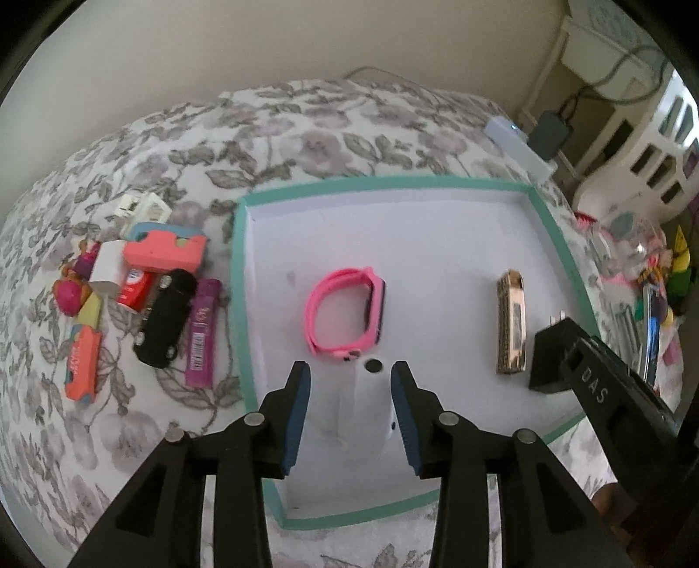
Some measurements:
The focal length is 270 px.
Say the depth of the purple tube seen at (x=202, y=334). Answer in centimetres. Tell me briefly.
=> Maybe 16.7 cm.
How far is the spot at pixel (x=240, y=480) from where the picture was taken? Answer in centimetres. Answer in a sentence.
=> I'd say 5.3 cm.
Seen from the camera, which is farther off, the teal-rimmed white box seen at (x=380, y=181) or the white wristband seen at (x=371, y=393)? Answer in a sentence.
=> The teal-rimmed white box is deeper.
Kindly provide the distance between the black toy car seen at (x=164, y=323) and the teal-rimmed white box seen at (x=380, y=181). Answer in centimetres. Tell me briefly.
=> Straight line: 19.9 cm.
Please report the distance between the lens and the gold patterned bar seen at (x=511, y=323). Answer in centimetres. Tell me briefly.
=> Close to 17.1 cm.
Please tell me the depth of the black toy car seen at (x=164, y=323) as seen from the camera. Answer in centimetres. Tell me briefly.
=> Somewhere near 15.7 cm.
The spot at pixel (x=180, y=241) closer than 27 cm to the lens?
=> yep
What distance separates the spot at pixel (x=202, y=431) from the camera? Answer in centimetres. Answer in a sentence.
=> That's 15.3 cm.
